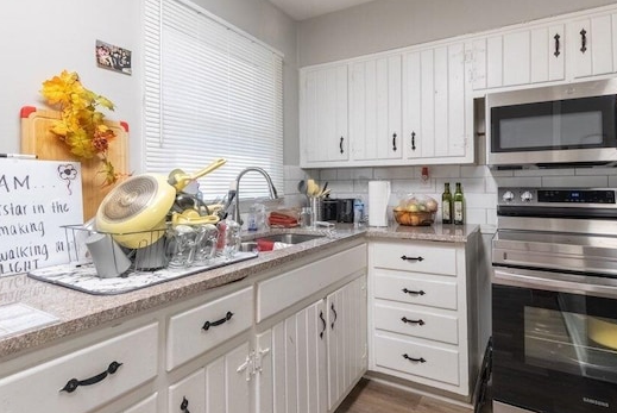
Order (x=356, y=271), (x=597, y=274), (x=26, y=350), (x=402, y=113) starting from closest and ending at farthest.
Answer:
(x=26, y=350) < (x=597, y=274) < (x=356, y=271) < (x=402, y=113)

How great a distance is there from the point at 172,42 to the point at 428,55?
1.56 m

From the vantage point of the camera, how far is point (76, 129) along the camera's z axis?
1.30m

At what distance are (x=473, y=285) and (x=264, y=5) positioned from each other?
2304mm

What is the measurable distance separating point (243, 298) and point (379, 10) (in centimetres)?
231

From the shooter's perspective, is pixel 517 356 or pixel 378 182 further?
pixel 378 182

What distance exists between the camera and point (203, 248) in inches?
50.2

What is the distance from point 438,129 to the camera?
7.59ft

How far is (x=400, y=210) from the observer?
2.39m

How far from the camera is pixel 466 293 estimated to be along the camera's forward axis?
193 cm

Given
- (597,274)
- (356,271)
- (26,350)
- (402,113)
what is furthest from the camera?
(402,113)

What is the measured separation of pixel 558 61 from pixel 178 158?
213cm

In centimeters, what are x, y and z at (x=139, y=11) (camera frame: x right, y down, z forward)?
(-78, -90, 166)

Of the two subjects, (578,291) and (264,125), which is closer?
(578,291)

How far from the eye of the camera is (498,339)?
1.75 meters

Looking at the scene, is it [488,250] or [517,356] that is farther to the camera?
[488,250]

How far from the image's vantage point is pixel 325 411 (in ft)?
5.60

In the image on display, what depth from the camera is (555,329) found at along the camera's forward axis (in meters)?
1.65

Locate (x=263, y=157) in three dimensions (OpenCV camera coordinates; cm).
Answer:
(-31, -34, 251)

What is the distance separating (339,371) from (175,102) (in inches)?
63.5

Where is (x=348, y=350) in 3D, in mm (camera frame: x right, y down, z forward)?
(220, 779, 1968)

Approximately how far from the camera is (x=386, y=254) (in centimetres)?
213

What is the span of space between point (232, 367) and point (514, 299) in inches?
52.2
